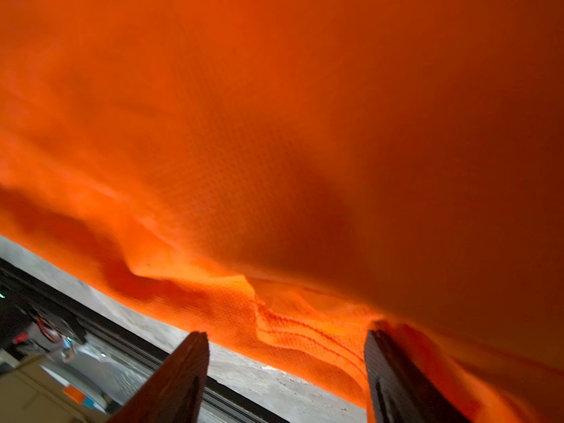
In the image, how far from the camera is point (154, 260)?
0.11 m

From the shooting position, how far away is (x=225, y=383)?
217 mm

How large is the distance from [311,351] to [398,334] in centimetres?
3.9

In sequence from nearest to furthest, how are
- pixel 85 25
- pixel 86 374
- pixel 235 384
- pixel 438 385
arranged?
pixel 85 25, pixel 438 385, pixel 235 384, pixel 86 374

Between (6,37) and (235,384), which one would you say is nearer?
(6,37)

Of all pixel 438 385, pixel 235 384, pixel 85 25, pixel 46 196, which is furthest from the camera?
pixel 235 384

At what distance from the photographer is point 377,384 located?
91mm

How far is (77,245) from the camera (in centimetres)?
12.1

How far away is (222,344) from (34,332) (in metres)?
0.36

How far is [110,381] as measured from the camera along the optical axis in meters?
0.44

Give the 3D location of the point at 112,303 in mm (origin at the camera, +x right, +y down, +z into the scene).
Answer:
(-152, 77, 212)

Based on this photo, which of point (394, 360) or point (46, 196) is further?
point (46, 196)

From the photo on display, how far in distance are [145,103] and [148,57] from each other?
0.035 feet

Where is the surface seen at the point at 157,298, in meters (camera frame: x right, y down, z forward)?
(-0.063, 0.041, 0.121)

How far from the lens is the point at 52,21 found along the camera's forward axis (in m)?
0.06

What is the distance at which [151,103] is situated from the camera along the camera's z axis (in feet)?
0.21

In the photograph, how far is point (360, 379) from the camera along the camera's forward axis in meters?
0.11

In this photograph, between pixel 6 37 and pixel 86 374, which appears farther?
pixel 86 374

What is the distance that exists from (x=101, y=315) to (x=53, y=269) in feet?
0.22

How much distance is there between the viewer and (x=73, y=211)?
11.8cm

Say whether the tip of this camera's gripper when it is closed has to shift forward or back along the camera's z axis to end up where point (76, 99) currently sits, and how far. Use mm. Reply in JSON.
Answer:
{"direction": "back", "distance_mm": 25}

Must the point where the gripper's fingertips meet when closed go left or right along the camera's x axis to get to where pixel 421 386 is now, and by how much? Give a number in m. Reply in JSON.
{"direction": "right", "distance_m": 0.039}

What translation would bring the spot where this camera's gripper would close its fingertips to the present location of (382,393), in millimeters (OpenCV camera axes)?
(37, 13, -8)

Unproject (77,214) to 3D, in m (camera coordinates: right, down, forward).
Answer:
(-0.104, 0.002, 0.119)

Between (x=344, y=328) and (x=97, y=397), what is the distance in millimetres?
773

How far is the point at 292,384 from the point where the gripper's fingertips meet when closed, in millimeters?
93

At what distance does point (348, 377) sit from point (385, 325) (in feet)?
0.14
